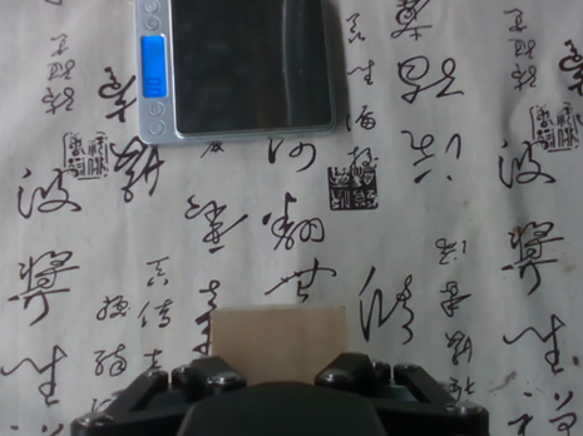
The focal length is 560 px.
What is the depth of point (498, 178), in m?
0.357
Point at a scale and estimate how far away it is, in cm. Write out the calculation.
Location: (243, 58)
Opposite edges: (140, 69), (330, 56)
Apparent size = sqrt((330 - 140)^2 + (69 - 56)^2) = 190 px
Actual size: about 12.1 cm
Depth = focal length * actual size / apparent size = 560 * 12.1 / 190 = 35.7 cm
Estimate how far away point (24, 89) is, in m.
0.365
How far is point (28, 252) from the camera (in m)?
0.348
